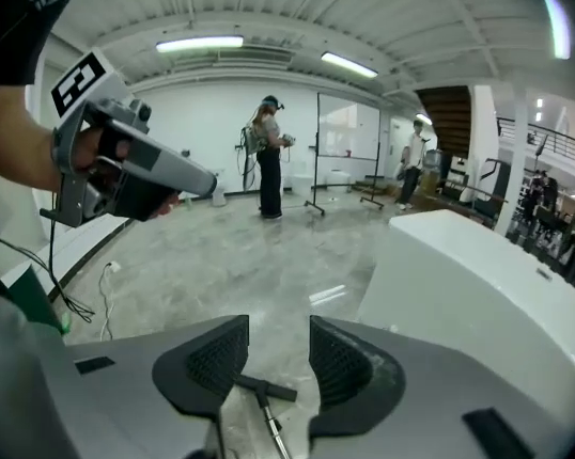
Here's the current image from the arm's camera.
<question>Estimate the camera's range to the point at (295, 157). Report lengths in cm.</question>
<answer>369.5</answer>
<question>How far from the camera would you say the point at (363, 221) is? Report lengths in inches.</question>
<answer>87.0</answer>
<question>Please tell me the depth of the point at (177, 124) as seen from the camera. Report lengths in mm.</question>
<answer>2598</answer>
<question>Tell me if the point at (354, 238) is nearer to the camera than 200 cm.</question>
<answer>Yes.</answer>
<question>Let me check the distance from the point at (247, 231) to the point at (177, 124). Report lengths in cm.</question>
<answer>291.4</answer>
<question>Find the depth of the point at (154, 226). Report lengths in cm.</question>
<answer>204.7</answer>
